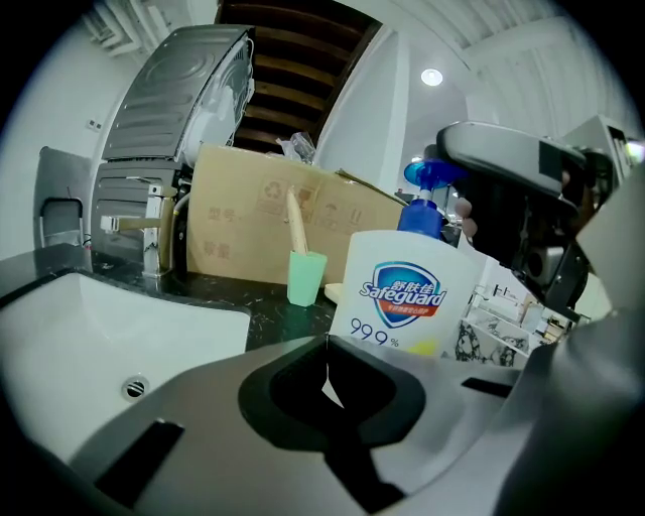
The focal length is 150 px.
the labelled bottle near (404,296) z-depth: 8.8 cm.
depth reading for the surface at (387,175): 59.6 cm.
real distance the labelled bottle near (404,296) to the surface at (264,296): 24.6 cm.
